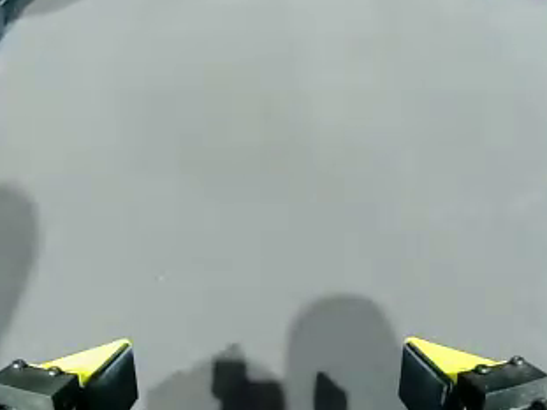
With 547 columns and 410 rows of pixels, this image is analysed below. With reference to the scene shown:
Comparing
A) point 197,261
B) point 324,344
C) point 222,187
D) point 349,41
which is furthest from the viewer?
point 349,41

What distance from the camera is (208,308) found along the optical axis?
0.789 feet

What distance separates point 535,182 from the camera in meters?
0.279

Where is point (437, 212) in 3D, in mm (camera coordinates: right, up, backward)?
(126, -5, -268)

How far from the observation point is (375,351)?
0.227 meters

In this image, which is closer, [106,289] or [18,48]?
[106,289]

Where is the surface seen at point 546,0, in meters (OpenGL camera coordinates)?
(0.446, 0.336, -0.419)

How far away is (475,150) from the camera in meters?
0.292

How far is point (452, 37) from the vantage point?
0.356 metres

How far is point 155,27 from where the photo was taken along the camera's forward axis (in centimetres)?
36.2

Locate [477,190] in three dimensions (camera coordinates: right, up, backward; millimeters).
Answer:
(168, 12, -275)

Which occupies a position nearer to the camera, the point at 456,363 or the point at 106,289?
the point at 456,363

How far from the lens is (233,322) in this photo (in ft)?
0.776

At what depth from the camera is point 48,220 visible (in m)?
0.267

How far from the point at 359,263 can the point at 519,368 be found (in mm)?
181

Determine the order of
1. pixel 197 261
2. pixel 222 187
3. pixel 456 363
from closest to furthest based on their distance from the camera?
pixel 456 363
pixel 197 261
pixel 222 187

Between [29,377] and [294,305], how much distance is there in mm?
191

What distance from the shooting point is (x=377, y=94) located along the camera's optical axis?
316mm

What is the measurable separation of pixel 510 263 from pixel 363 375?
147 millimetres

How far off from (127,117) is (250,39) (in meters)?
0.143

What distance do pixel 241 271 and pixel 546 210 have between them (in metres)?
0.267

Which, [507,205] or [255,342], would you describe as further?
[507,205]

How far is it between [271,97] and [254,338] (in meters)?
0.198
